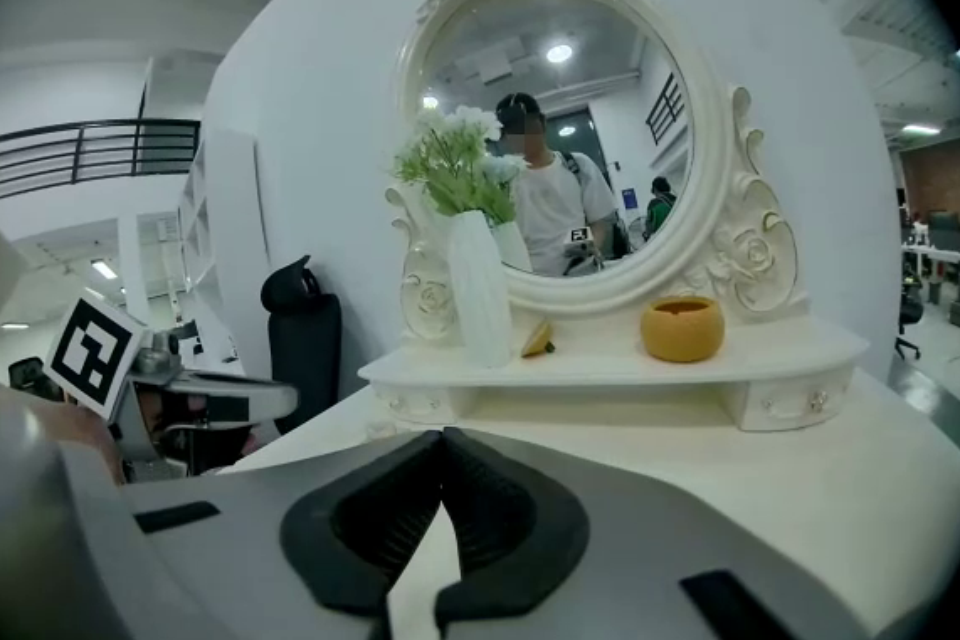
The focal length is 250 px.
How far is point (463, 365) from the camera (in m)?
0.373
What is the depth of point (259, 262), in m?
1.003
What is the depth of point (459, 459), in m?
0.090
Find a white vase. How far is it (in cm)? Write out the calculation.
Pixel: (480, 289)
Endpoints: (453, 295), (507, 285)
Size in the image = sqrt((507 - 453)^2 + (295 - 285)^2) = 55 px
Real size ≈ 7.4 cm
Depth = focal length * real size / size in the image = 250 * 7.4 / 55 = 33.6 cm
